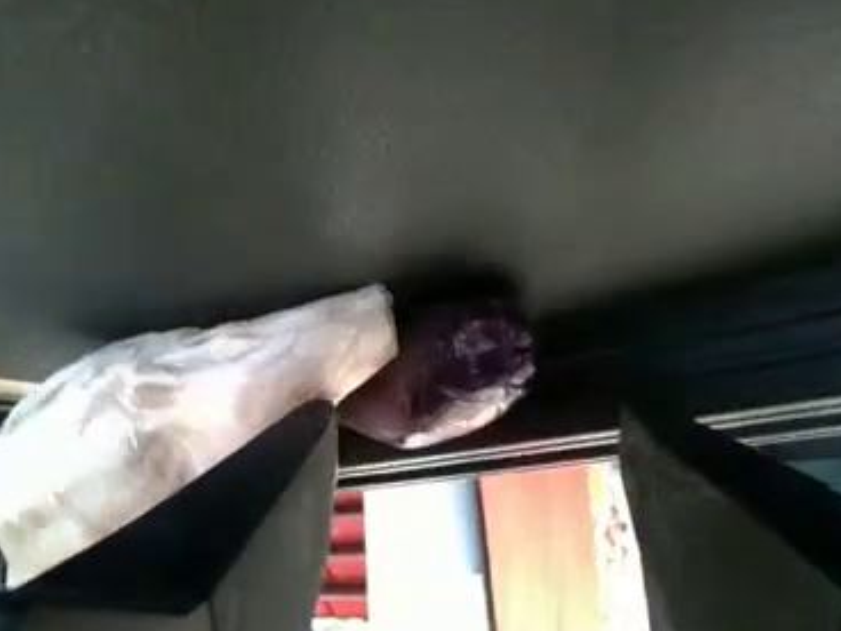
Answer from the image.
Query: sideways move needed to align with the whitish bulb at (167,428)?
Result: 0.050 m left.
